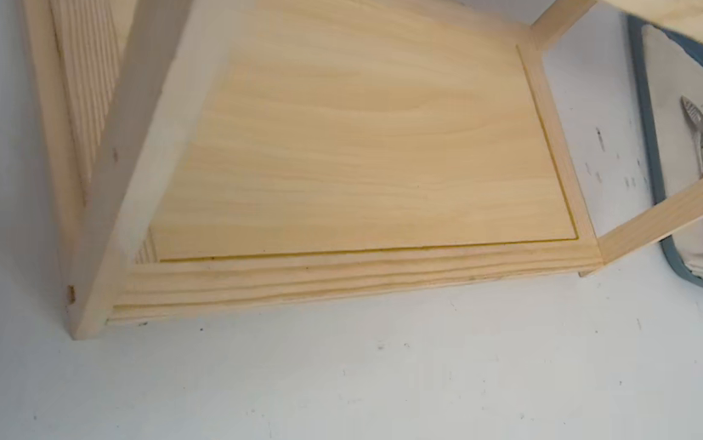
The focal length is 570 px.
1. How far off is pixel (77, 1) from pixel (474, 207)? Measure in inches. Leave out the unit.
8.1
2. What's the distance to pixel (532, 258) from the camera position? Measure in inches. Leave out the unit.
13.6
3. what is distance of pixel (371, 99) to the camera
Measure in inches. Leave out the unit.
13.2
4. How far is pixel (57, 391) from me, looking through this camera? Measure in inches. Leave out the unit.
9.3
